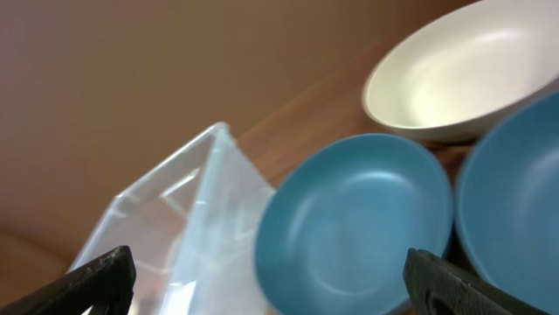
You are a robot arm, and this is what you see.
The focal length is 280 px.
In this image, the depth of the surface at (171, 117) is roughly 65.5 centimeters.
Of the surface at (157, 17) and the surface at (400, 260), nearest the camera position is the surface at (400, 260).
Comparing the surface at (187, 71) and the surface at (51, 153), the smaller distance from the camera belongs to the surface at (187, 71).
